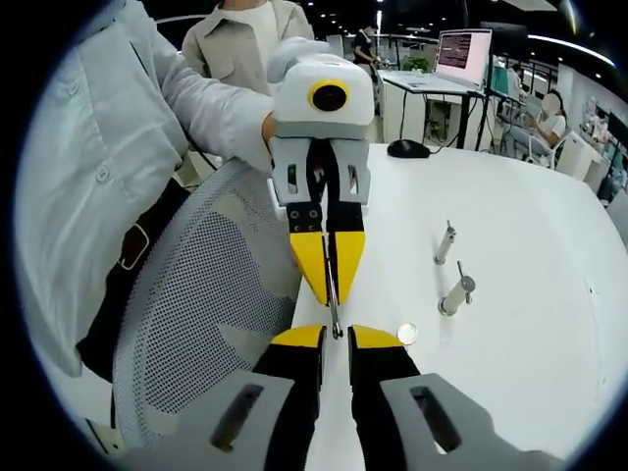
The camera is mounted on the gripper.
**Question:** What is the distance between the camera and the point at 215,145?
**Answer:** Along the camera's viewing axis, the point at 215,145 is 24.4 centimetres out.

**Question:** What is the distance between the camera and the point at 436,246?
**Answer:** Along the camera's viewing axis, the point at 436,246 is 28.4 centimetres out.

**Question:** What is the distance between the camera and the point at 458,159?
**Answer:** Along the camera's viewing axis, the point at 458,159 is 44.0 centimetres out.

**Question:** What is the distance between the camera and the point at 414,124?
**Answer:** Along the camera's viewing axis, the point at 414,124 is 149.4 centimetres out.

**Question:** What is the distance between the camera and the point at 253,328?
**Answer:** Along the camera's viewing axis, the point at 253,328 is 22.8 centimetres out.

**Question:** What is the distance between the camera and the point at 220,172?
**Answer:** Along the camera's viewing axis, the point at 220,172 is 23.6 centimetres out.

